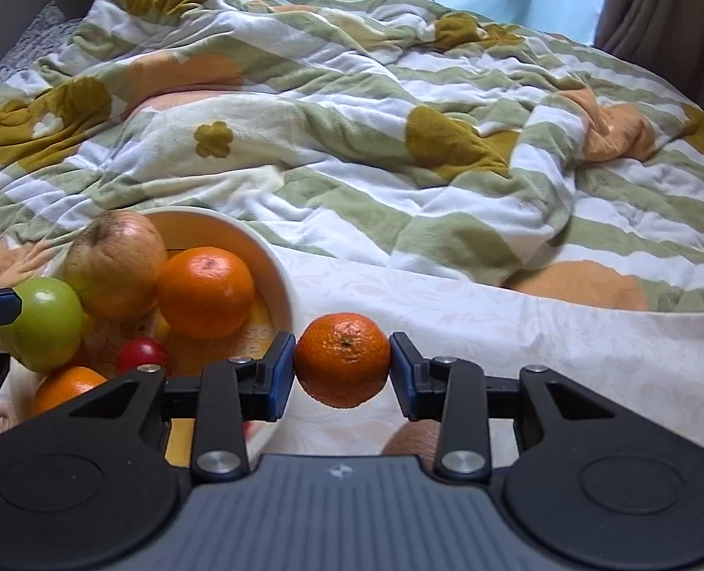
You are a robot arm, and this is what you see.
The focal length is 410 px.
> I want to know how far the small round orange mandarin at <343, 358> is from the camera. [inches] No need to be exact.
5 inches
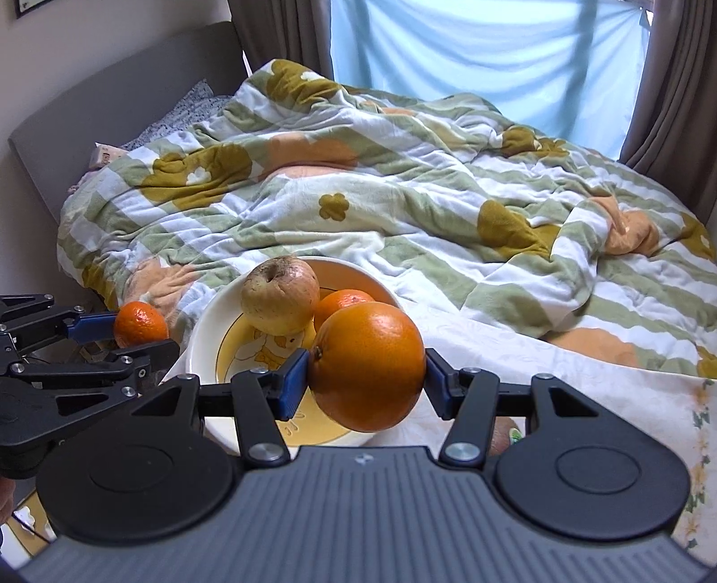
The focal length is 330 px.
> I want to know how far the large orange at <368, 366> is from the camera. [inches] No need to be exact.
4 inches
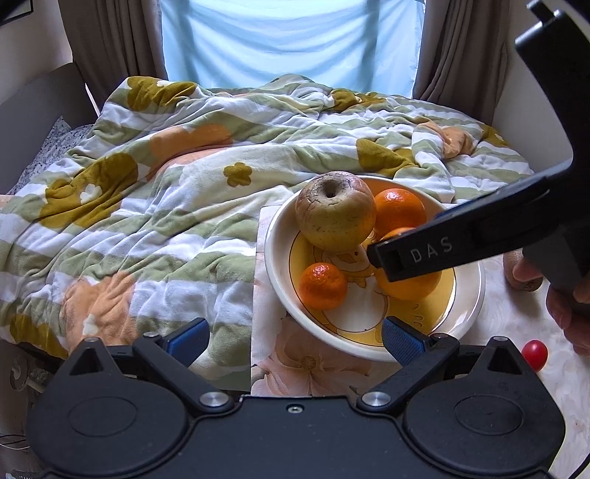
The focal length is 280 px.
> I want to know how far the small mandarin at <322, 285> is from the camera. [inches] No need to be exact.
8 inches
